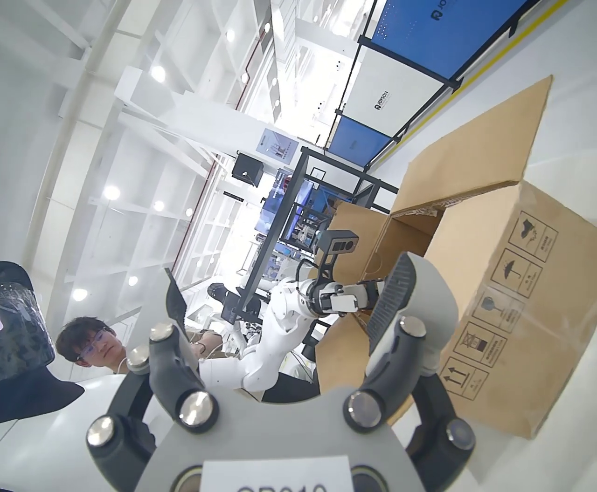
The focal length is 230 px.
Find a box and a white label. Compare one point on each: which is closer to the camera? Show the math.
Box: at (515, 256), depth: about 19.6 cm
White label: at (328, 474), depth: about 4.8 cm
Comparison: 4.8 < 19.6
Closer: white label
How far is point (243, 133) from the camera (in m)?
3.962
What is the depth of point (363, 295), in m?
0.373
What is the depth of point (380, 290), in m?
0.367
